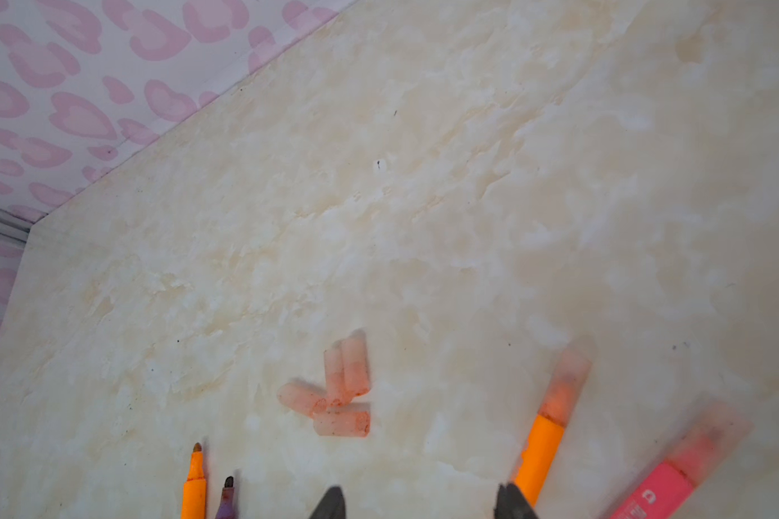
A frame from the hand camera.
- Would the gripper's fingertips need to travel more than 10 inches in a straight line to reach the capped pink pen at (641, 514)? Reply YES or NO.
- NO
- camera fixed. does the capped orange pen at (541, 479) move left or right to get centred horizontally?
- left
